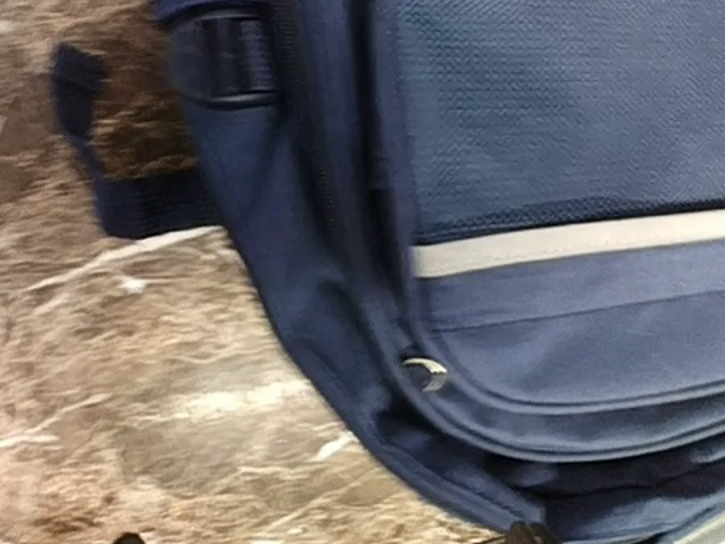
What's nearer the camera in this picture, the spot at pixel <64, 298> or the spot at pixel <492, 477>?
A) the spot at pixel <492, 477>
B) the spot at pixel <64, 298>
A
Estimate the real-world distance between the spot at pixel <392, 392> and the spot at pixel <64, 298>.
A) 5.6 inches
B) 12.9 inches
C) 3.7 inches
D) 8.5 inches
A
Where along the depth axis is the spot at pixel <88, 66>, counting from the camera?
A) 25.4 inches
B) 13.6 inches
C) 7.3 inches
C
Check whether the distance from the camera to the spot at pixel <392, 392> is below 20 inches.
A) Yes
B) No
A
